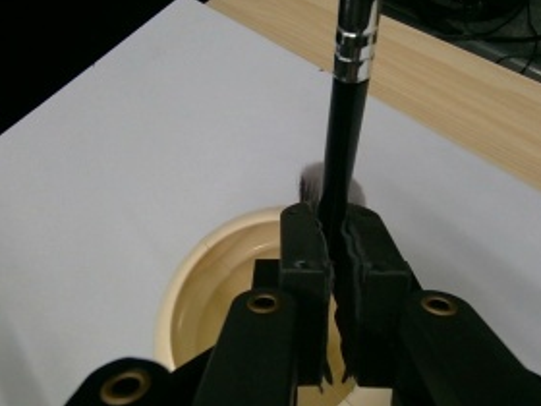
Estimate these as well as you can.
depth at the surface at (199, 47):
40.0 cm
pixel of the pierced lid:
no pierced lid in this image
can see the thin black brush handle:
yes
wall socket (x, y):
no wall socket visible
